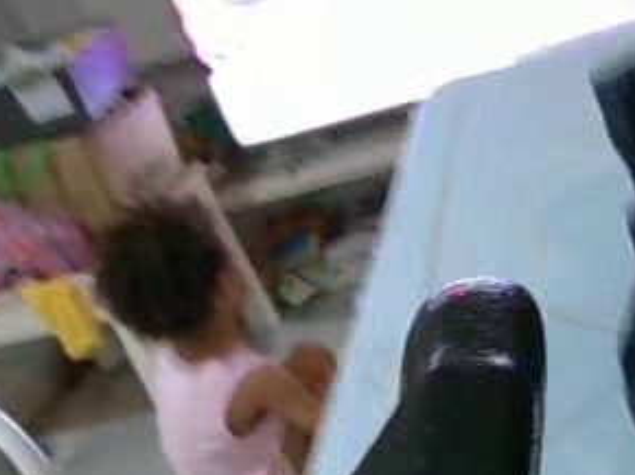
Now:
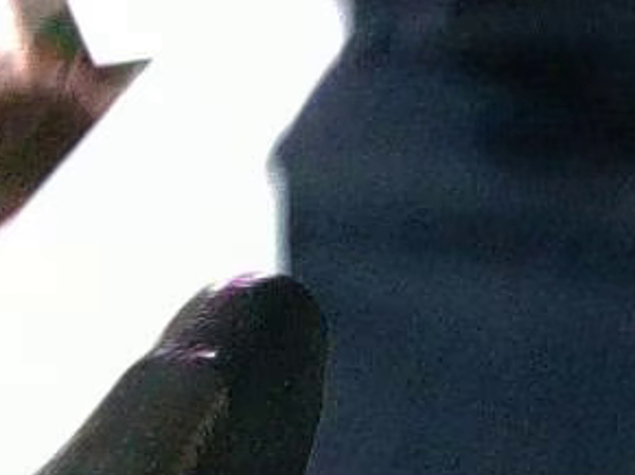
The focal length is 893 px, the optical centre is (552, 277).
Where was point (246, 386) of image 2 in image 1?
on the gripper
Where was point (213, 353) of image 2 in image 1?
on the gripper
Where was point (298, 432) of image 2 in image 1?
on the gripper
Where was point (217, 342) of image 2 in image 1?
on the gripper
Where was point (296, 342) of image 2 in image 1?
on the gripper
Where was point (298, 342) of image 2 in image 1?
on the gripper
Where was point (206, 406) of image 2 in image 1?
on the gripper
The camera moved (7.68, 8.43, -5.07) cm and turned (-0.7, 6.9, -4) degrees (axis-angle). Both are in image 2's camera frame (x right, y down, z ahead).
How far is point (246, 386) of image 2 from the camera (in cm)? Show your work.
Same point in image 1: it moves with the camera, so can't triangulate
Estimated depth ≈ 7.6 cm
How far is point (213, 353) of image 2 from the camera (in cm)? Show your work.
Same point in image 1: it moves with the camera, so can't triangulate
Estimated depth ≈ 7.5 cm
